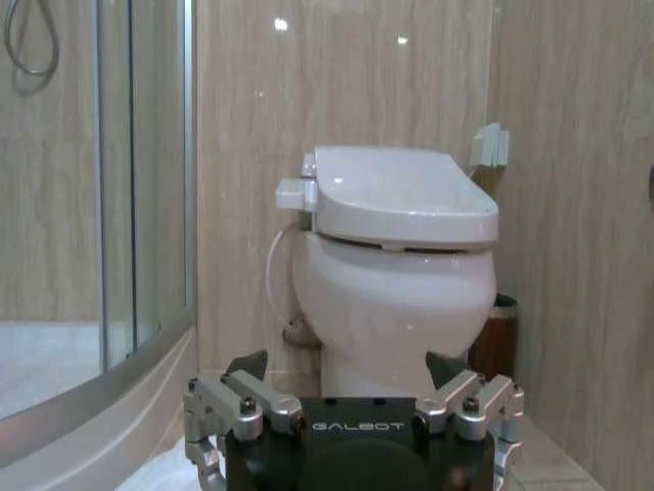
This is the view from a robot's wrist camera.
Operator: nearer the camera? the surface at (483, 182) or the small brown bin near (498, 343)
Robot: The small brown bin near (498, 343).
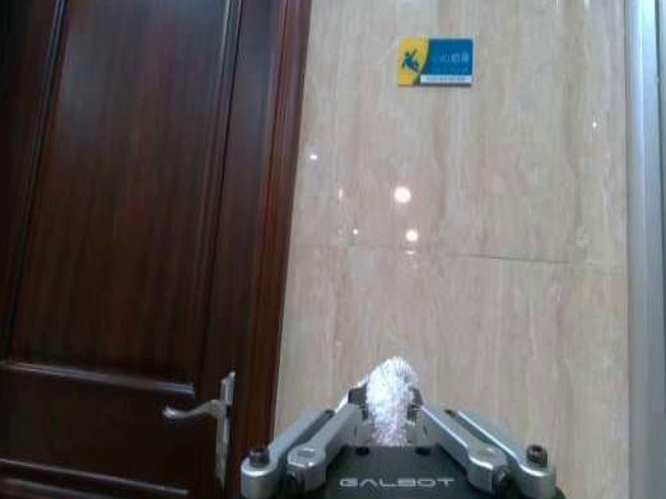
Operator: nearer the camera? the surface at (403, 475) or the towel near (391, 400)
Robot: The surface at (403, 475).
